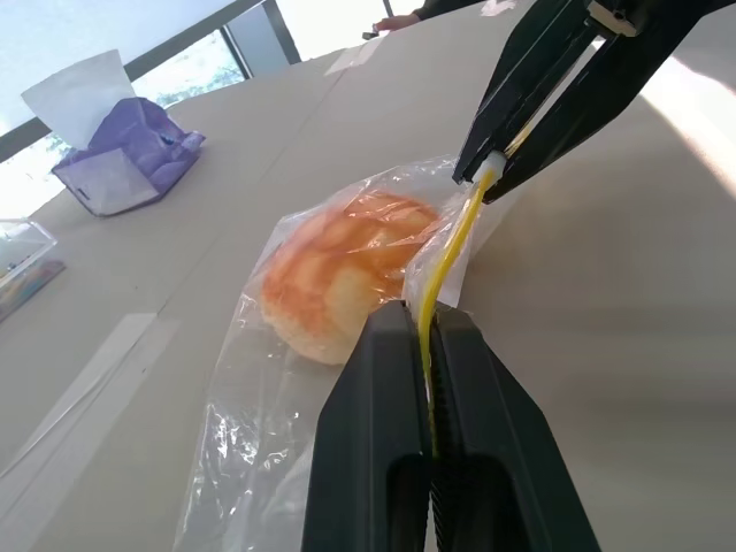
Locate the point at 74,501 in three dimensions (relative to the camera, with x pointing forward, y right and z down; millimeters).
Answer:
(193, -126, 96)

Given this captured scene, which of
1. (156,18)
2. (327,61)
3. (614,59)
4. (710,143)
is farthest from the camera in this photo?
(156,18)

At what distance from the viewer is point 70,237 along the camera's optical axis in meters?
0.460

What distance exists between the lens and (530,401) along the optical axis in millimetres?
68

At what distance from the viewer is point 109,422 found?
0.224 metres

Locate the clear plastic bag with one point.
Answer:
(286, 380)

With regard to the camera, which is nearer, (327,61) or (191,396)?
(191,396)

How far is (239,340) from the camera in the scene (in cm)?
22.9

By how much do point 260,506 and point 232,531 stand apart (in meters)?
0.012

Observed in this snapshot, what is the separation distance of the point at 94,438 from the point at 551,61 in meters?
0.248

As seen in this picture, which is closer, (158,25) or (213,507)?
(213,507)

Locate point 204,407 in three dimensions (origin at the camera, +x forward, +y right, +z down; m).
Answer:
(0.202, -0.073, 0.058)

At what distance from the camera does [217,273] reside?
0.961ft

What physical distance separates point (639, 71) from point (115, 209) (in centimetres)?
47.1

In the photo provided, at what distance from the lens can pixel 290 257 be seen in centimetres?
19.1

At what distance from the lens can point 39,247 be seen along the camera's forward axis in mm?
388

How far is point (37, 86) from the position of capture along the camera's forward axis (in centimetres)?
39.3

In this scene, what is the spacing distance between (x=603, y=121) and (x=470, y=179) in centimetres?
3.8
